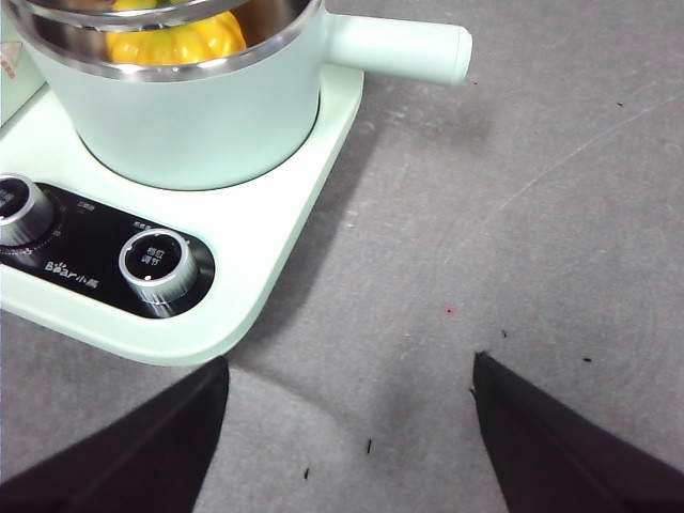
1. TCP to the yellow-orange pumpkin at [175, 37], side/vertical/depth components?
Approximately 97 millimeters to the left, 87 millimeters up and 190 millimeters forward.
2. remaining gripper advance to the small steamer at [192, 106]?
I'd say 131 millimeters.
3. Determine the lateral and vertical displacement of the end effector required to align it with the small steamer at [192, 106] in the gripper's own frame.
The in-plane displacement from the gripper axis to the small steamer at [192, 106] amounts to 74 millimeters to the left and 55 millimeters up.
